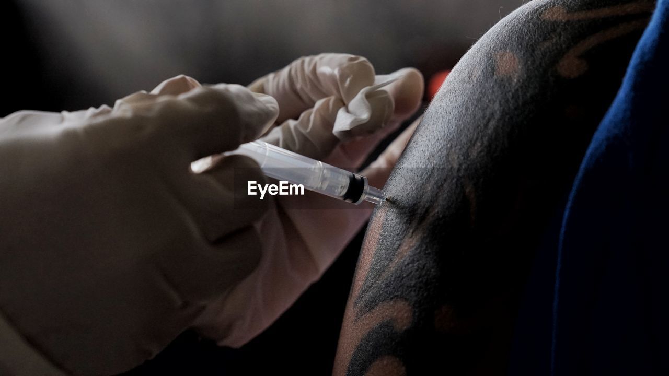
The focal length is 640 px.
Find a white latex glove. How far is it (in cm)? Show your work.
Location: (315, 220)
Opposite edges: (239, 344), (368, 61)
Size in the image = √((368 - 239)² + (344 - 61)²) = 311 px
Physical size ≈ 12.5 cm
Distance from the camera = focal length · physical size / size in the image = 640 · 12.5 / 311 = 25.7 cm
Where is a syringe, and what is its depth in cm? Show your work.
Location: (310, 173)
Opposite edges: (225, 153), (384, 200)
Size in the image = √((384 - 225)² + (200 - 153)²) = 166 px
Physical size ≈ 5.5 cm
Distance from the camera = focal length · physical size / size in the image = 640 · 5.5 / 166 = 21.2 cm
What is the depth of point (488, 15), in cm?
32.5
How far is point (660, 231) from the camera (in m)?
0.15
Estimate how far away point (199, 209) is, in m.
0.19
